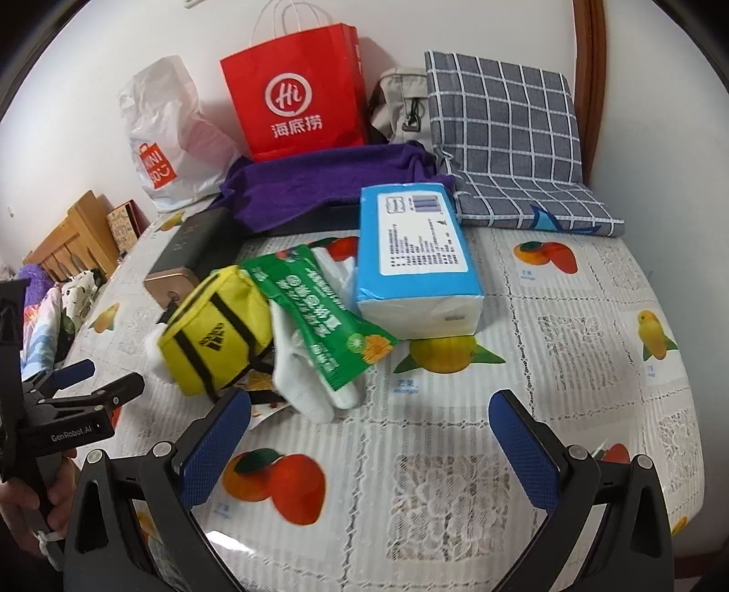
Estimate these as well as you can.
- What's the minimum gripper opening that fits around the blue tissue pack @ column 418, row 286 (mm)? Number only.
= 86
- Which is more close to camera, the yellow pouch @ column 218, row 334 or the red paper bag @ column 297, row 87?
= yellow pouch
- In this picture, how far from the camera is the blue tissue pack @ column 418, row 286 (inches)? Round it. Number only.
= 7
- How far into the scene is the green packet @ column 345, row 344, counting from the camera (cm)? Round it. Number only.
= 17
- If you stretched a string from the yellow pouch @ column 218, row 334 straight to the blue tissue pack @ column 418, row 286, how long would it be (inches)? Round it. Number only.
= 6
